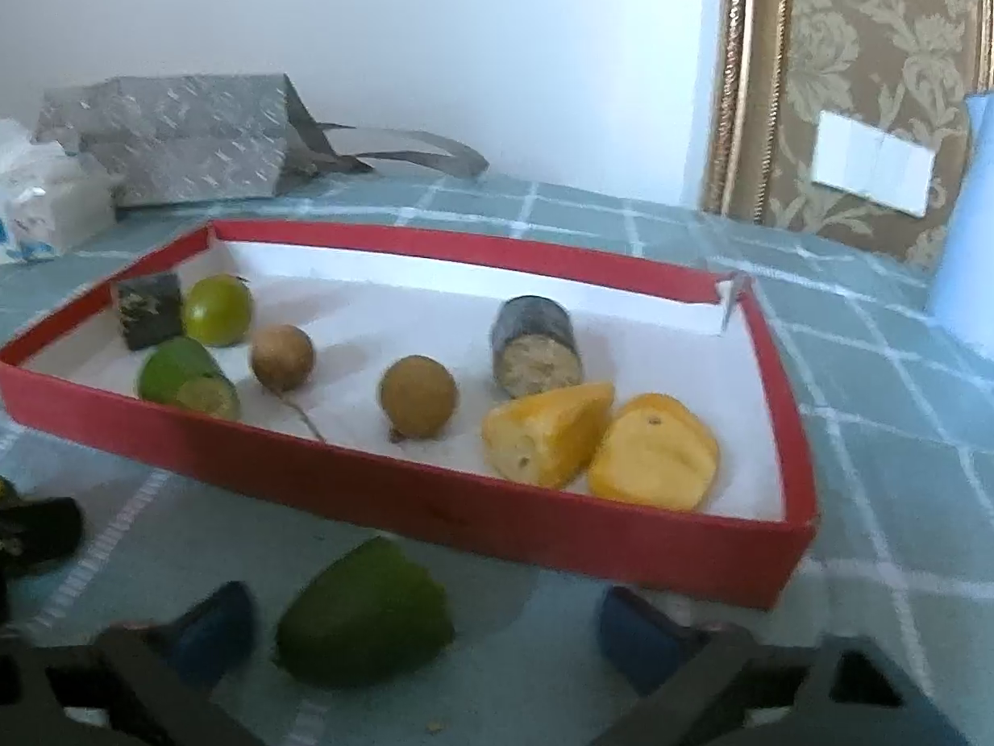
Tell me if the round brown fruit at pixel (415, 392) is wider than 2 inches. No.
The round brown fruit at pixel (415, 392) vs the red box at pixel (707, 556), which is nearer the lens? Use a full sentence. Out of the round brown fruit at pixel (415, 392) and the red box at pixel (707, 556), closest to the camera is the red box.
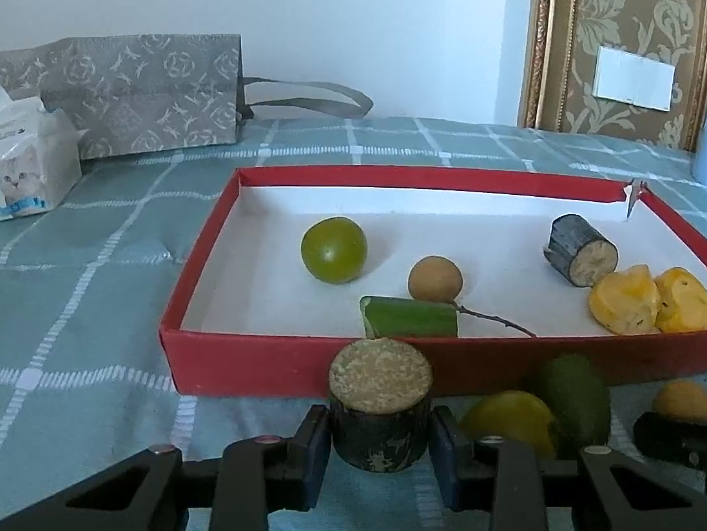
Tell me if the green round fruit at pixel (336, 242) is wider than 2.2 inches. No.
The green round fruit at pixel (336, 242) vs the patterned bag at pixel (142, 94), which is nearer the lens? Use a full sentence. Out of the green round fruit at pixel (336, 242) and the patterned bag at pixel (142, 94), closest to the camera is the green round fruit.
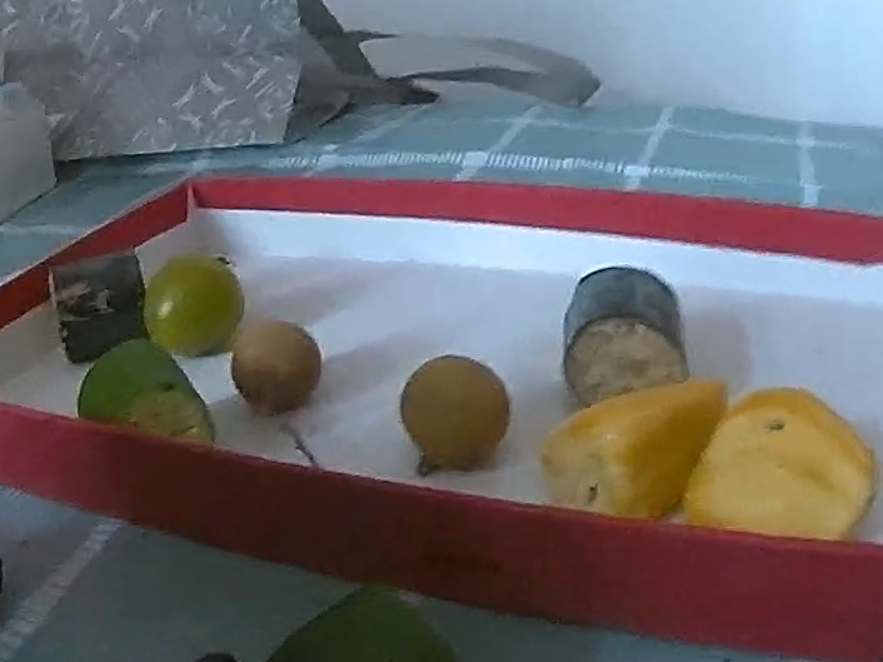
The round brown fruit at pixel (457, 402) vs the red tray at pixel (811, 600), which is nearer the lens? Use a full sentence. Out of the round brown fruit at pixel (457, 402) and the red tray at pixel (811, 600), closest to the camera is the red tray.
